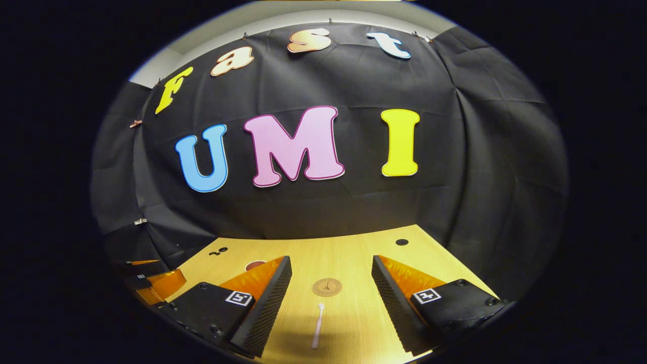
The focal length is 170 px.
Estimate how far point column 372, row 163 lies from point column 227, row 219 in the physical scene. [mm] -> 728 millimetres.
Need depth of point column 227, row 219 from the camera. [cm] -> 68.2 centimetres.
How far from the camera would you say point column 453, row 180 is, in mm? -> 594 millimetres.
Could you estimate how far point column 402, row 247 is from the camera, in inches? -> 20.3 inches.
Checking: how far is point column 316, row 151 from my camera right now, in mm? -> 570 millimetres.
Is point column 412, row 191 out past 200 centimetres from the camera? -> No.
